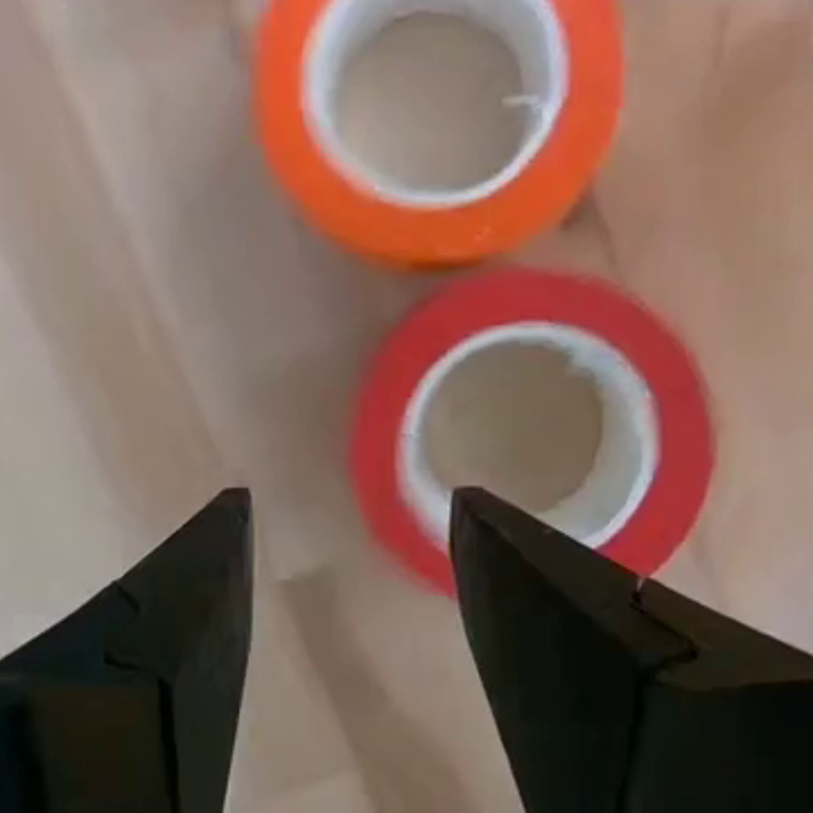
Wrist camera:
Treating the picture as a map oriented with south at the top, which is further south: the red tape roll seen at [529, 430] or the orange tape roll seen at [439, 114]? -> The orange tape roll
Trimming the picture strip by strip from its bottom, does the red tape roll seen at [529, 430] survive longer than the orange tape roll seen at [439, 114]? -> No
